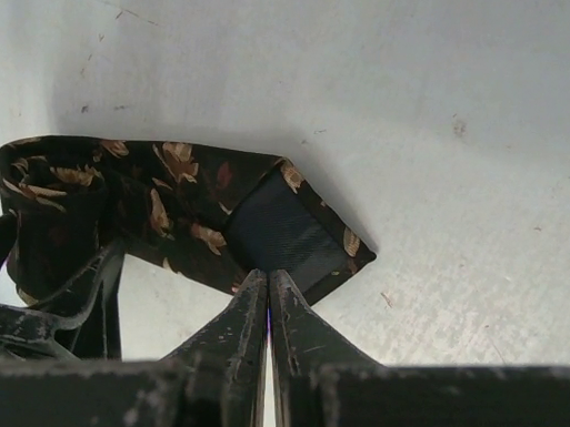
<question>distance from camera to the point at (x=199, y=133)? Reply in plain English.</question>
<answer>Estimated at 23.7cm.</answer>
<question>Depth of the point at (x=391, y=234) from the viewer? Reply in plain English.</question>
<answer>19.7cm or so.</answer>
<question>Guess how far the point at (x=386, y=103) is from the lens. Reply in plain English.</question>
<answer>The depth is 18.3cm.</answer>
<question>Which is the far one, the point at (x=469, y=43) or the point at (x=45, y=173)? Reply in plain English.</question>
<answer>The point at (x=45, y=173), I'd say.</answer>
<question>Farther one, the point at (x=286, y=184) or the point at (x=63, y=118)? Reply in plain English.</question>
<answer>The point at (x=63, y=118) is farther.</answer>
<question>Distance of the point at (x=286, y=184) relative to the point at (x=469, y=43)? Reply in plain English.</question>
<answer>Roughly 8.6cm in a straight line.</answer>
